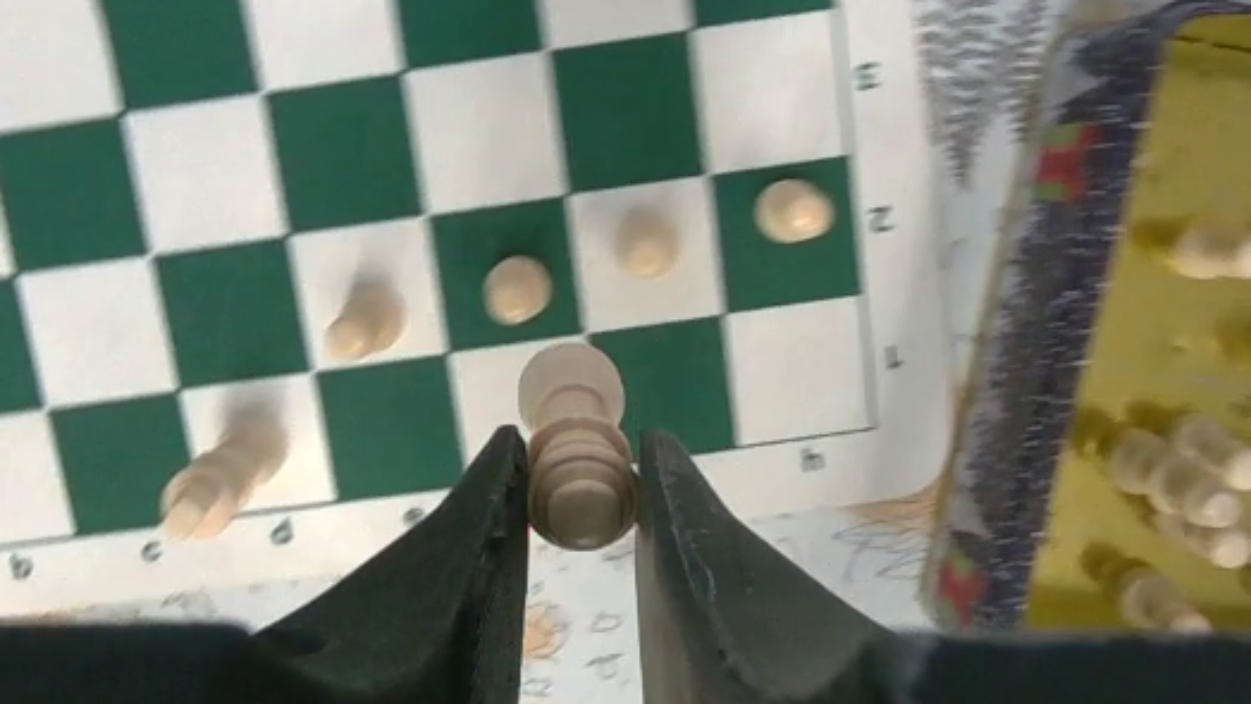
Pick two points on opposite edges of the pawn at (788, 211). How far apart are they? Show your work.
True size ~ 2.0 cm
Edges: (755, 211), (834, 211)
Size in the image = 834 - 755 = 79 px
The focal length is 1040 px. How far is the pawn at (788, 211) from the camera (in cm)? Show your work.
Depth = focal length * true size / size in the image = 1040 * 2.0 / 79 = 26.3 cm
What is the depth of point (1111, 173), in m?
0.22
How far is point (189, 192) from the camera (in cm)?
26.9
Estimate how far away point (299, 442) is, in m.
0.28
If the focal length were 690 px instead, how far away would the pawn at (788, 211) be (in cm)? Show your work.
Depth = focal length * true size / size in the image = 690 * 2.0 / 79 = 17.5 cm
